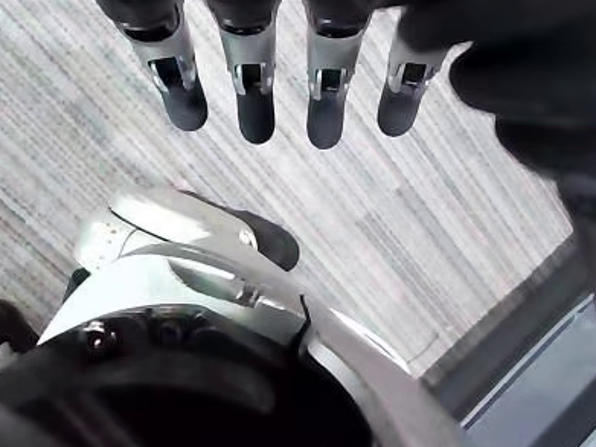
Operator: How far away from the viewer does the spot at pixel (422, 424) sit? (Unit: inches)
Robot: Around 3.8 inches.
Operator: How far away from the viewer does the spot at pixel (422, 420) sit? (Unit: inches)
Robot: Around 3.9 inches.
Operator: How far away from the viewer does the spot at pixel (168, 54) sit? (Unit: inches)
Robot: Around 5.1 inches.
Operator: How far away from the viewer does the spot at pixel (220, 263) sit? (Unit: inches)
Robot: Around 5.8 inches.
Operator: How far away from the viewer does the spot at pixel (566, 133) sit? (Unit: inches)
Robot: Around 2.7 inches.
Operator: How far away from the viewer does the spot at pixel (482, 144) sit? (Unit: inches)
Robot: Around 26.9 inches.
